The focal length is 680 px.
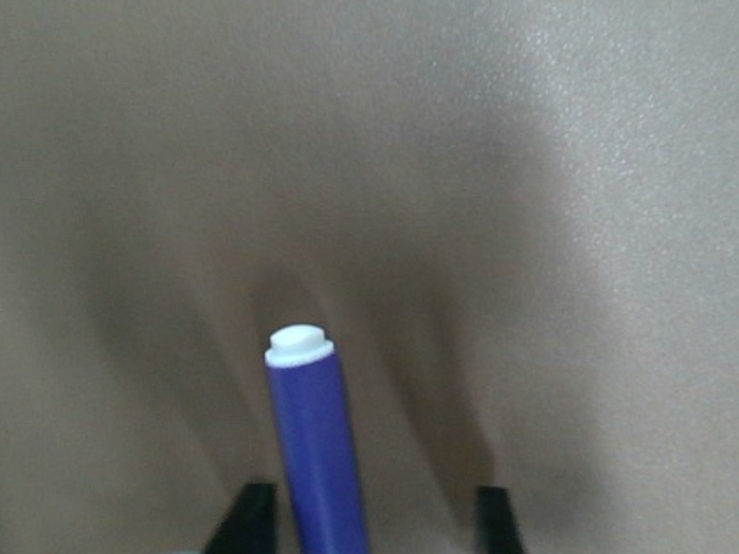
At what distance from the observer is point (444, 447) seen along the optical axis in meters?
0.151

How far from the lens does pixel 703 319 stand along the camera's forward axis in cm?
13.9

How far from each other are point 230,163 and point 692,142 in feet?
0.313

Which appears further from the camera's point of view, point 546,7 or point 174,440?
point 174,440

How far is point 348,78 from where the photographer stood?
13.9 cm

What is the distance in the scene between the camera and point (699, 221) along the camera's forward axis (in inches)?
5.34

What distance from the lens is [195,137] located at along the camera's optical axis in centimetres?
14.6

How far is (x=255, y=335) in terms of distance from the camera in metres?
0.152

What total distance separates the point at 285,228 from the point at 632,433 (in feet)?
0.288

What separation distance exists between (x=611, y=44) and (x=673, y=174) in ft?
0.095

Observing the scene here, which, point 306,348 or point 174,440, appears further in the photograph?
point 174,440

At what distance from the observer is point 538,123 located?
136 mm

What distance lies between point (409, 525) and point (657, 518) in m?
0.056

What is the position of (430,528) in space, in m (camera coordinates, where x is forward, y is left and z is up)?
(0.155, -0.014, -0.057)

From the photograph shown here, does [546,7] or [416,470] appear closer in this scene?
[546,7]

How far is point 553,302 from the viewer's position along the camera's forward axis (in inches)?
5.61

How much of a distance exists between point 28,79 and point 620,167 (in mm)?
125

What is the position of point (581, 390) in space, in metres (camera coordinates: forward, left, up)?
(0.145, -0.046, -0.025)

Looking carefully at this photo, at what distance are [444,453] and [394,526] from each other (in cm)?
2.2

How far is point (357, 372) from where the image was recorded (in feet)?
0.493

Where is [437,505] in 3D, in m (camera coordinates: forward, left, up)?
(0.154, -0.016, -0.052)
